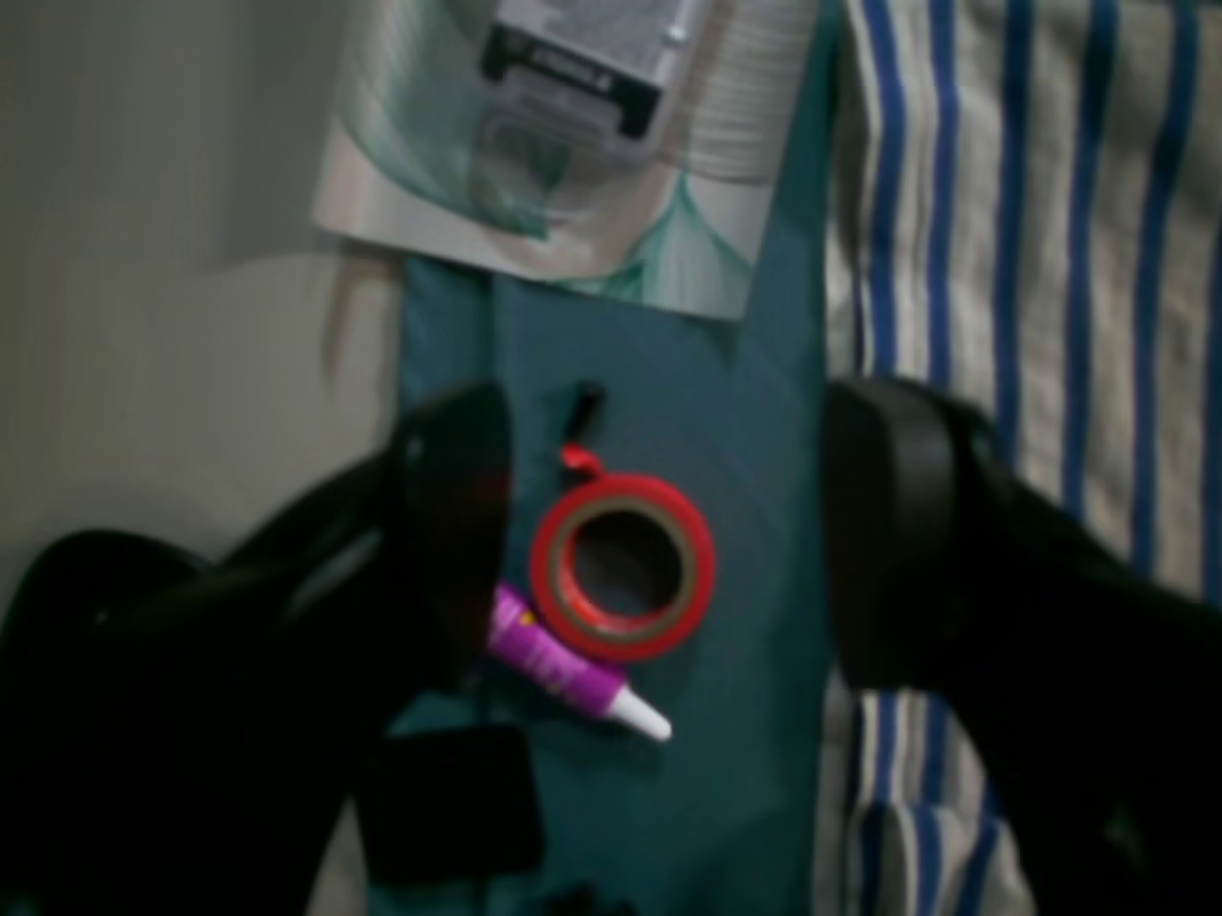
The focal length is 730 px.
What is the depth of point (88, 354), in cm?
21.3
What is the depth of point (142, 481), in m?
0.215
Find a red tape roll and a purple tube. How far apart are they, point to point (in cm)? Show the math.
Red tape roll: at (617, 637), depth ~ 19.1 cm
Purple tube: at (582, 682), depth ~ 19.3 cm
Gap across the image ~ 1.5 cm
Depth gap = 19.3 - 19.1 = 0.2 cm
Total distance = sqrt(gap across the image**2 + depth gap**2) = sqrt(1.5**2 + 0.2**2) = 1.5 cm
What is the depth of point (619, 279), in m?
0.197
